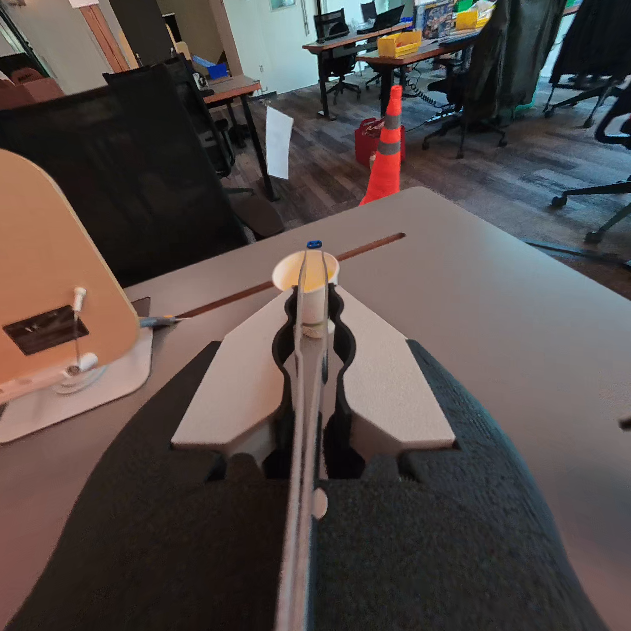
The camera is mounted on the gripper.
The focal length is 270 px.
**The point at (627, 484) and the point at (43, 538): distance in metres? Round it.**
0.6 metres.

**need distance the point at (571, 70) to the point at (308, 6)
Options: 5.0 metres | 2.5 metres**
5.0 metres

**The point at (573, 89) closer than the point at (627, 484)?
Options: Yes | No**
No

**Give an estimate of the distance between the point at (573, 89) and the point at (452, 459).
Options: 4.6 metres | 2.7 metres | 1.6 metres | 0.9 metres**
4.6 metres

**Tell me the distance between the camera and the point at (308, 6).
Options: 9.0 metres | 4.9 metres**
4.9 metres

